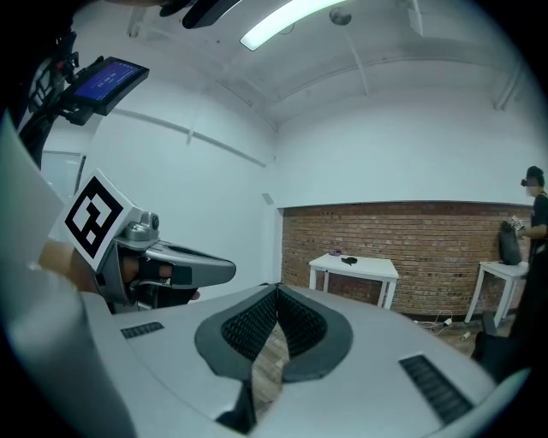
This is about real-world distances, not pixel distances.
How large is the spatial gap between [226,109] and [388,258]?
2.93 meters

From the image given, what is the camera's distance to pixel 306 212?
6.504 feet

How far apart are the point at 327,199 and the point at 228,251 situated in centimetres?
149.3

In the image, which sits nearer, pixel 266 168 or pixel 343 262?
pixel 343 262

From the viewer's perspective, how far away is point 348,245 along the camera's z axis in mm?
1560

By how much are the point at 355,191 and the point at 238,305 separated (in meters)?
1.71

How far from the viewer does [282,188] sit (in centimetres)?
210.4

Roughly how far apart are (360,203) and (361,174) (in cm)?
35.9

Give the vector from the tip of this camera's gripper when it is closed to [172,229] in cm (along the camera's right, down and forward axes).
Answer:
(-106.4, 3.1, 99.8)

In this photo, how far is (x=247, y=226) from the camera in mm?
1884

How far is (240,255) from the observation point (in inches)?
70.41

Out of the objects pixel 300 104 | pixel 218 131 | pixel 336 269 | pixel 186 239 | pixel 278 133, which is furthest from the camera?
pixel 278 133

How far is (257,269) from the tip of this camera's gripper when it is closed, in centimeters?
211.1

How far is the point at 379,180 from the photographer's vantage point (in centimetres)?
123.2

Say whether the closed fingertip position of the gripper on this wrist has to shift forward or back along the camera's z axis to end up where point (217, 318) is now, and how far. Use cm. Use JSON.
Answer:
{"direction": "back", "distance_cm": 5.1}

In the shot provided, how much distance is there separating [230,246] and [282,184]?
4.214ft

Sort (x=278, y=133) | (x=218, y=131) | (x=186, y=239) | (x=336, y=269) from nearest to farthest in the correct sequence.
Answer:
1. (x=336, y=269)
2. (x=186, y=239)
3. (x=218, y=131)
4. (x=278, y=133)

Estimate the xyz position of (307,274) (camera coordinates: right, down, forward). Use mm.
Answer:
(473, 824, 1904)

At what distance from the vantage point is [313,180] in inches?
69.61

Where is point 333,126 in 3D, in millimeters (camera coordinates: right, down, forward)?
(831, -1417, 1572)

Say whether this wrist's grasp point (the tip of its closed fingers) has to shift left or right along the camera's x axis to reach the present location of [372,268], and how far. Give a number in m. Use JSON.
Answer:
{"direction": "right", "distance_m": 0.899}

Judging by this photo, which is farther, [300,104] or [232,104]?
[300,104]

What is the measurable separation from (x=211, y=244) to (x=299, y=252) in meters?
1.31

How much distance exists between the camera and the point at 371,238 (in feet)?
4.56

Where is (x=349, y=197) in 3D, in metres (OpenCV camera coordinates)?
(0.892, -0.300, 1.458)

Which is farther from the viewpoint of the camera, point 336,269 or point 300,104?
point 300,104

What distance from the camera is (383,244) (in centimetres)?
129.3
